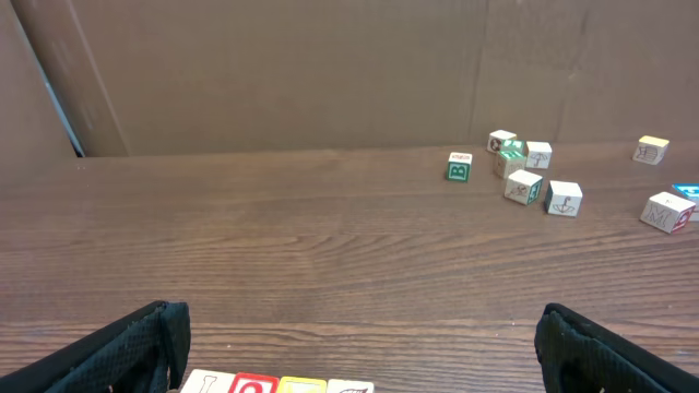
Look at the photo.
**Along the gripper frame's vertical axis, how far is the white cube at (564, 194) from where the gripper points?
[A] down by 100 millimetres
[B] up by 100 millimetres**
[A] down by 100 millimetres

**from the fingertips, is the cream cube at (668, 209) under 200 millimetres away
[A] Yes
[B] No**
[B] No

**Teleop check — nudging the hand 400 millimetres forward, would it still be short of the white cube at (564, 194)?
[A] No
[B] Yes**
[A] No

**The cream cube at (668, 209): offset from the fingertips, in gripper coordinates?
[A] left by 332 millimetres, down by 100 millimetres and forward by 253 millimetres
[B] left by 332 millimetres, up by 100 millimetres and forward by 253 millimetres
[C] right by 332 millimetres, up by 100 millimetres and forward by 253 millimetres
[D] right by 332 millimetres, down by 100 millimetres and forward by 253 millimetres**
[D] right by 332 millimetres, down by 100 millimetres and forward by 253 millimetres

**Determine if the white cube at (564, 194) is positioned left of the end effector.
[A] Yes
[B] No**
[B] No

